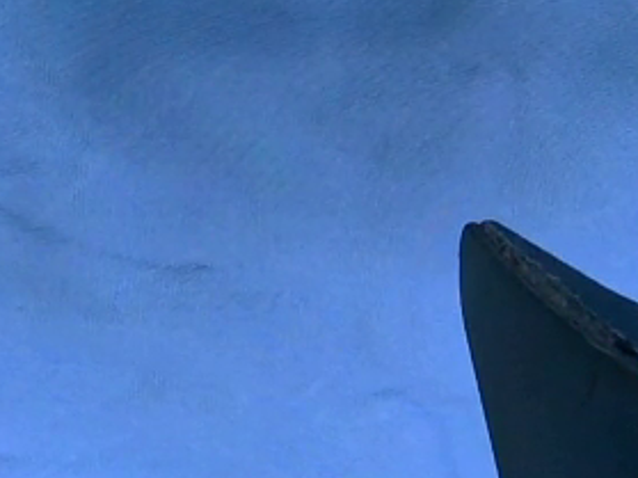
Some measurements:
Operator: Distance of the surface at 613,211 from the lens in mm? No need to be exact.
Robot: 202
Operator: Is the surface at 300,147 or is the surface at 547,341 the farther one from the camera?
Robot: surface at 300,147
Operator: For this image, is the camera closer to the surface at 254,21 or not, when compared with the surface at 607,213? (Y/N)
Robot: Y.
Operator: How far is the surface at 200,289 to the surface at 547,341 in mm? No need to be exact.
Robot: 116
Operator: How far do you reckon the surface at 300,147 is from the surface at 81,106 in mm? No need to be exact.
Robot: 46
Operator: Distance, the surface at 254,21 to the surface at 607,213 in mm? No need to be exact.
Robot: 89
Operator: Which is closer: the surface at 81,106, the surface at 200,289?
Robot: surface at 81,106
